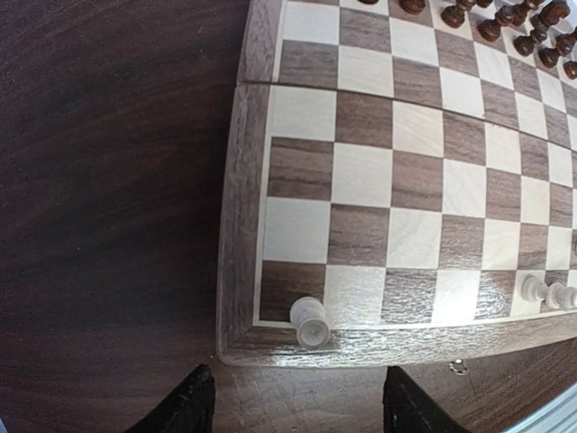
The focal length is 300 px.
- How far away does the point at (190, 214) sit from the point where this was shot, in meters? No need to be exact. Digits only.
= 0.16
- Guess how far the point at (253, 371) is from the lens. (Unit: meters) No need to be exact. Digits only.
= 0.17
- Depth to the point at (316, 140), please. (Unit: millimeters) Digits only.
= 144
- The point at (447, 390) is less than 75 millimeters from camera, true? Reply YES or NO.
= NO
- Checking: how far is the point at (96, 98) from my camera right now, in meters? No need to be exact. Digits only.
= 0.16
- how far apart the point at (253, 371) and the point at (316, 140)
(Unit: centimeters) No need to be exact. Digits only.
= 14
